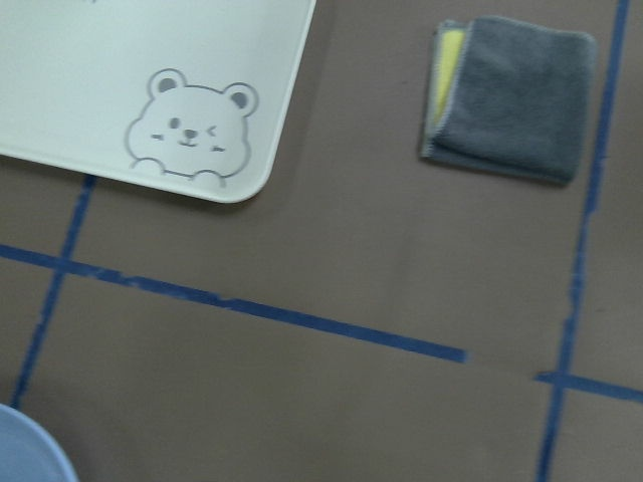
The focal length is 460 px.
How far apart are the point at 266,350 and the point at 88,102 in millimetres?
249

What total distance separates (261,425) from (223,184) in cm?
18.5

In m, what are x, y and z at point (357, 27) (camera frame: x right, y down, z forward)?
(0.029, -0.179, 0.393)

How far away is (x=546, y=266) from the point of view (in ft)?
1.175

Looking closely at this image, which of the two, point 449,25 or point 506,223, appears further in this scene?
point 449,25

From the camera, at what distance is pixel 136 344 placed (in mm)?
352

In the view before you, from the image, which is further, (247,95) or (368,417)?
(247,95)

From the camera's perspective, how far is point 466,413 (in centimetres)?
34.1

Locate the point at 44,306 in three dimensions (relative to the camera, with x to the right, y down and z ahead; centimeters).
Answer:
(-21.4, 5.2, 35.7)

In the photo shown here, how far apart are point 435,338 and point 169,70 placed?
0.305 m

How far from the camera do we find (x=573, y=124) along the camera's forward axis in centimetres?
36.4

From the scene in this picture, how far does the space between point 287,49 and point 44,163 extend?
0.216 m

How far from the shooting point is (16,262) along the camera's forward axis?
36.2 centimetres

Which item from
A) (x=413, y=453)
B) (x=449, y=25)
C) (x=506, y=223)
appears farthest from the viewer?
(x=449, y=25)

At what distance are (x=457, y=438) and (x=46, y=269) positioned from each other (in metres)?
0.337

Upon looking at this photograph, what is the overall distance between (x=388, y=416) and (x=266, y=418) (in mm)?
89

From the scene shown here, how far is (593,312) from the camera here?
1.156 ft

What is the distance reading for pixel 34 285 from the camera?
0.359m

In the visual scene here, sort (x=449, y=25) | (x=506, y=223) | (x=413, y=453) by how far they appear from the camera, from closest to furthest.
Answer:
(x=413, y=453) < (x=506, y=223) < (x=449, y=25)

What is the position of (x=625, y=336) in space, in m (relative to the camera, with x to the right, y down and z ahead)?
(0.228, 0.074, 0.349)

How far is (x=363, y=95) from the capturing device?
38.3cm

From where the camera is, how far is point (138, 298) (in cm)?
35.8

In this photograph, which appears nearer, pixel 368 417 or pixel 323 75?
pixel 368 417
